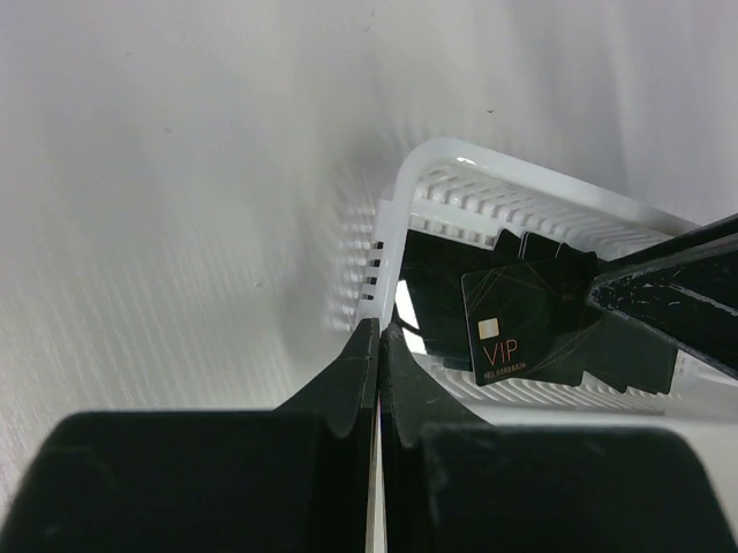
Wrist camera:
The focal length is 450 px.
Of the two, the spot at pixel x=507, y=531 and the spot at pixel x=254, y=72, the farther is the spot at pixel x=254, y=72.
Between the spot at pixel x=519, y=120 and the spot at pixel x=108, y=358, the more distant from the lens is the spot at pixel x=519, y=120.
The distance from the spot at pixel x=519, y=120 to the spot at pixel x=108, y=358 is 0.210 meters.
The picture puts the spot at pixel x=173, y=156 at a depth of 0.162 meters.
